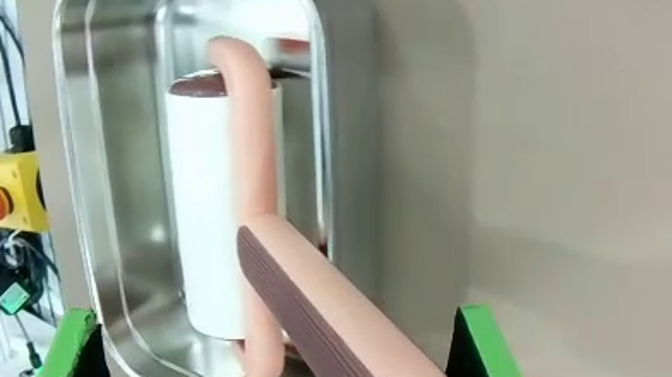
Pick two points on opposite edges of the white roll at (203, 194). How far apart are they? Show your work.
True span ~ 10.5 cm
Endpoints: (195, 76), (213, 336)
Apparent span = sqrt((213 - 195)**2 + (336 - 76)**2) = 261 px
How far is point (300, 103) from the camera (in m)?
0.244
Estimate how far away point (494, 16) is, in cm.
19.7
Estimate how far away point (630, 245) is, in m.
0.189
